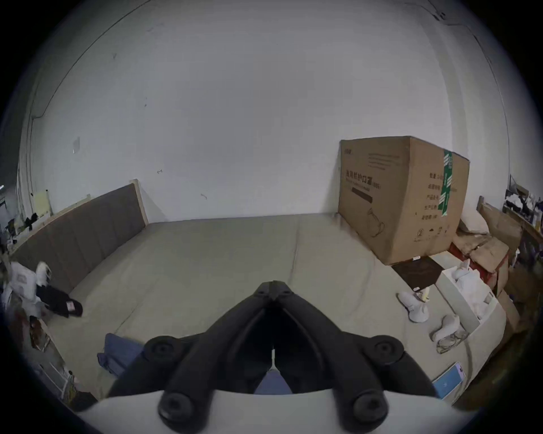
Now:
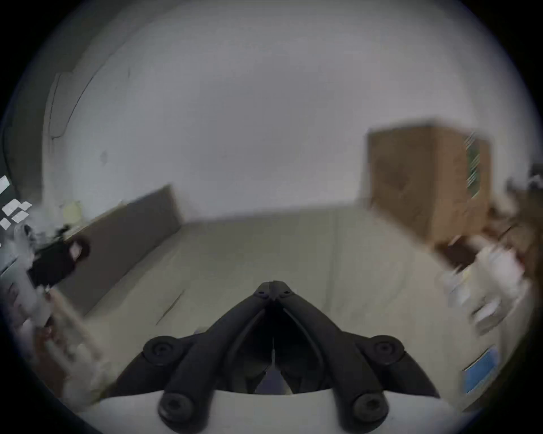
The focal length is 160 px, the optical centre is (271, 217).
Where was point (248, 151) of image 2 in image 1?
[216, 154]
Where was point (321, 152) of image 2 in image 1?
[291, 161]
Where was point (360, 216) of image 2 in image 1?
[324, 227]
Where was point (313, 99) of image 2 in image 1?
[289, 106]
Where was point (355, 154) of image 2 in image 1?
[325, 166]
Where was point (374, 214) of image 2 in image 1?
[338, 226]
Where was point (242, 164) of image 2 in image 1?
[210, 167]
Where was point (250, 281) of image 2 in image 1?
[207, 291]
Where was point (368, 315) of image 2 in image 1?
hidden
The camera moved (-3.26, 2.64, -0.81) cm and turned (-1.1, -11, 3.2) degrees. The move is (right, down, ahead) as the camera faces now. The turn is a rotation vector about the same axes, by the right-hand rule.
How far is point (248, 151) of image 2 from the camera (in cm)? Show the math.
In image 1: (216, 154)
Lens distortion: small
Corrected for the turn = (216, 154) rotated by (1.1, 11, -3.2) degrees = (245, 156)
Disparity in y = 156 - 151 = 5 px, too small to triangulate
Depth by eye ≈ 98.6 cm
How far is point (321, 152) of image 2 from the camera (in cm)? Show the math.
In image 1: (291, 161)
Lens distortion: too large to triangulate
Depth by eye ≈ 92.4 cm
